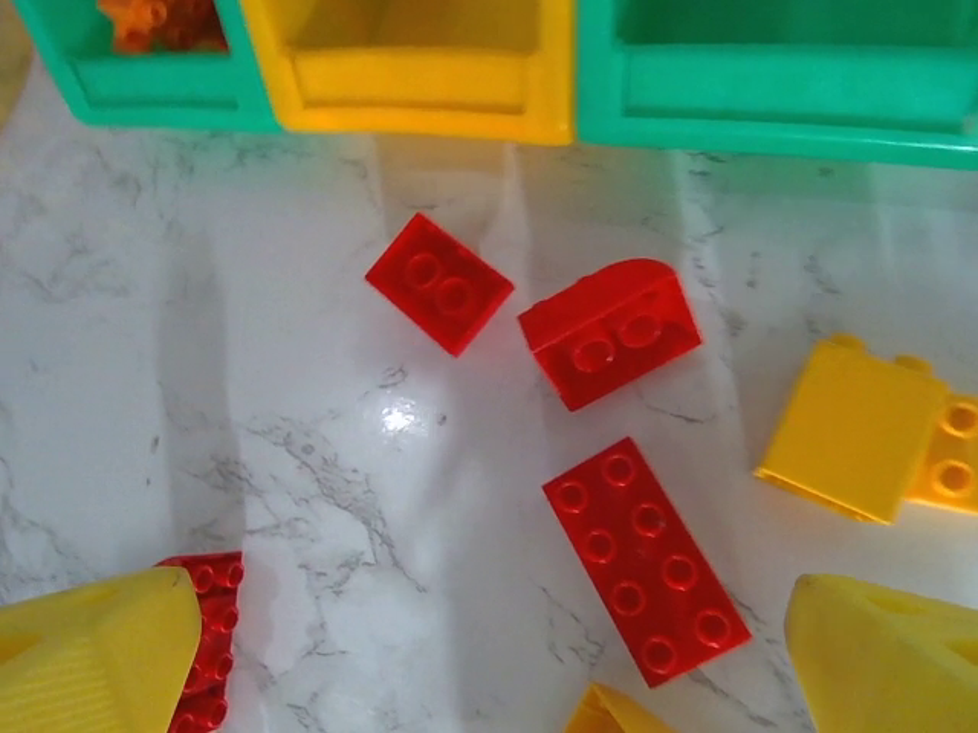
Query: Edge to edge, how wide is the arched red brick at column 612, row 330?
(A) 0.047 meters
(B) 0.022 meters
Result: A
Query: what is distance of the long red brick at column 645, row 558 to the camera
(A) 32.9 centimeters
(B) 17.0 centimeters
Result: B
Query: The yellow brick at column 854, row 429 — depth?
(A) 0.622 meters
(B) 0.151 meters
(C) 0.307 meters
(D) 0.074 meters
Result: B
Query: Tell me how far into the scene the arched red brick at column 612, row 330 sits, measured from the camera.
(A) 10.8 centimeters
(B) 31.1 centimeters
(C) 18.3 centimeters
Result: C
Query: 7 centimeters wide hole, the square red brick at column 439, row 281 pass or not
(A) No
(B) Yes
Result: B
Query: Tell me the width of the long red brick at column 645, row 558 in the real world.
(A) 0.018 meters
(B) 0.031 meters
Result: B
